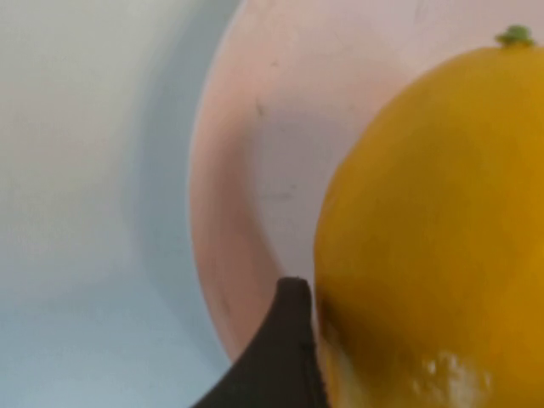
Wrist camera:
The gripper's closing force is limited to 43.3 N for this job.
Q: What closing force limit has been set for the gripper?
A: 43.3 N
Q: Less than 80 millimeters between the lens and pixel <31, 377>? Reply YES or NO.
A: NO
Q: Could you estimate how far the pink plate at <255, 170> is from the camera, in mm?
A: about 159 millimeters
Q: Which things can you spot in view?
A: An orange-yellow fruit-like object, a pale pink plate, a dark gripper tip and a pale surface.
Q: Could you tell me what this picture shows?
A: A blurry close-up of a rounded orange-yellow object, which looks like a fruit, on a pale pink plate, with a dark gripper tip at the bottom edge.
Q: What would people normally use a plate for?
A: It is normally used for holding or serving food.
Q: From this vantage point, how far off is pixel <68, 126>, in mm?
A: about 171 millimeters
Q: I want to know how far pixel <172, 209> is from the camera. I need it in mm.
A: about 171 millimeters
